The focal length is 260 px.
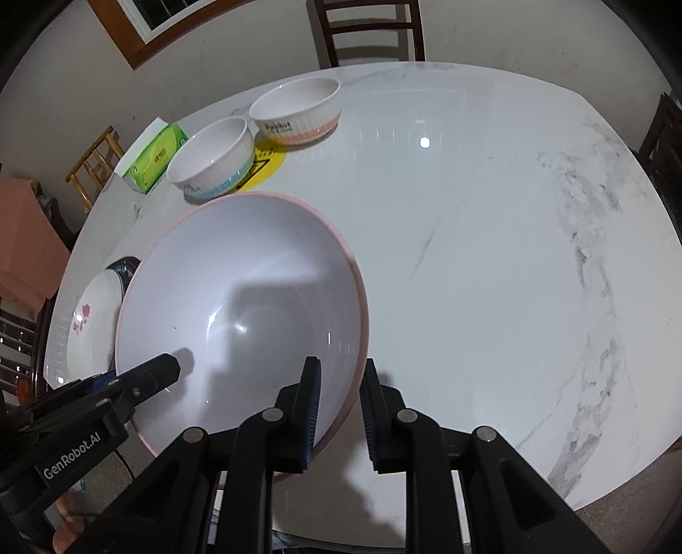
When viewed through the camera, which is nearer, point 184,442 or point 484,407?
point 184,442

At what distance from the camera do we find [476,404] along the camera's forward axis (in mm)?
151

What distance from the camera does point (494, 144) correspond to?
9.06 inches

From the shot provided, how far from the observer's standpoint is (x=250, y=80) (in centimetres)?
79.2

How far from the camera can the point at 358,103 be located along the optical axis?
12.09 inches

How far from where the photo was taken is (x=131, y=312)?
0.127 metres

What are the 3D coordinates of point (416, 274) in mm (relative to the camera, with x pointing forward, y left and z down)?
(195, -62, -16)

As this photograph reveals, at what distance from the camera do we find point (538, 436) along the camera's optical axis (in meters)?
0.127

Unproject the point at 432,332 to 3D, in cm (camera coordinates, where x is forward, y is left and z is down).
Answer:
(17.6, -6.8, 2.6)

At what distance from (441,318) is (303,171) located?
0.690ft

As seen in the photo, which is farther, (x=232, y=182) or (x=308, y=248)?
(x=232, y=182)

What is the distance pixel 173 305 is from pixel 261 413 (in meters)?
0.122

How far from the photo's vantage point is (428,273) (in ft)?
0.632

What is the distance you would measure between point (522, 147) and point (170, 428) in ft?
1.410

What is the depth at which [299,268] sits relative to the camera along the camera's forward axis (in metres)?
0.159

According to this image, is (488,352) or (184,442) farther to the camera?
(488,352)

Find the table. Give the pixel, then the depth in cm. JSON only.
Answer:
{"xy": [489, 238], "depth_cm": 19.2}

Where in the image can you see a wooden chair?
(366, 25)

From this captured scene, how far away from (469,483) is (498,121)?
392mm
